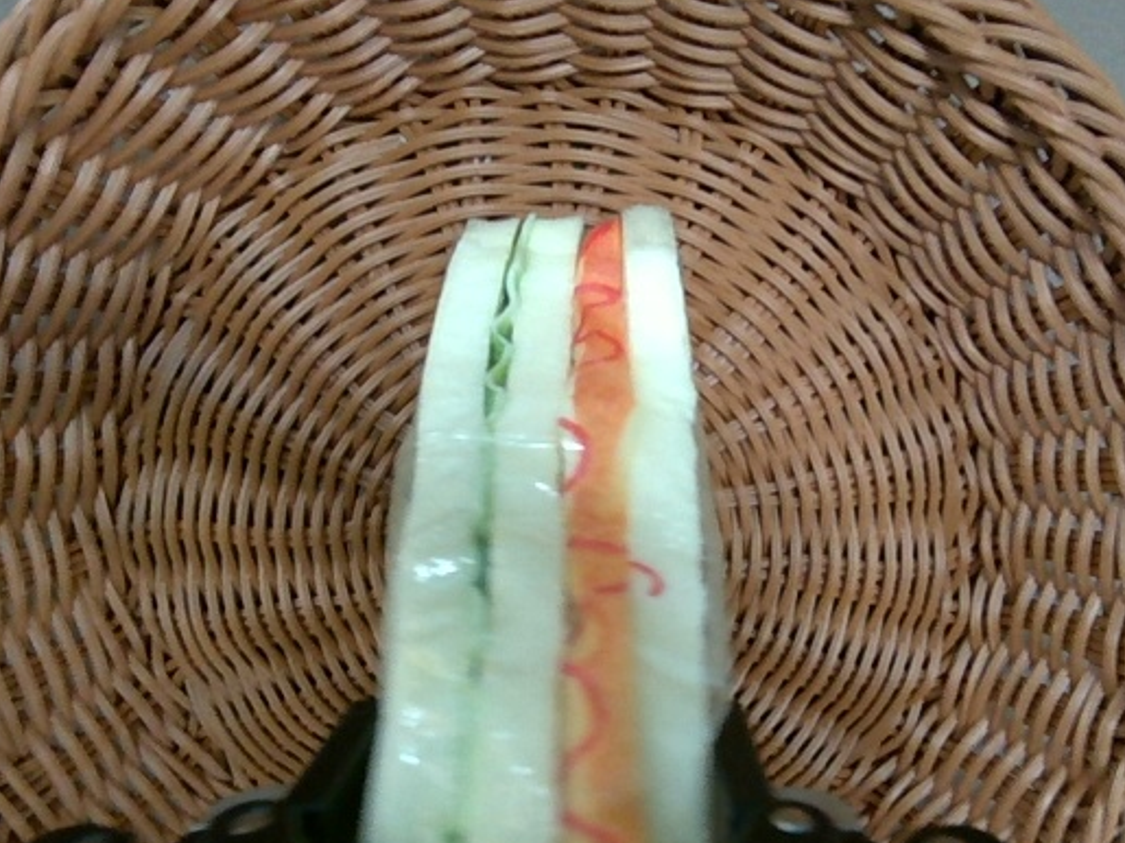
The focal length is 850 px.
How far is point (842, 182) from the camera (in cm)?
20.0
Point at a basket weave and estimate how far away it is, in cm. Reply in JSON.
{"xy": [171, 394], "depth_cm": 21.0}
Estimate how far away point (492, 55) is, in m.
0.191
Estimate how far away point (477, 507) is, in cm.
14.4
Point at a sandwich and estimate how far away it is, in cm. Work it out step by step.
Location: (547, 568)
Edges: (386, 587), (722, 605)
Apparent size = √((722 - 386)² + (605 - 587)²) = 336 px
Real size ≈ 5.7 cm
Distance = focal length × real size / apparent size = 850 × 5.7 / 336 = 14.4 cm
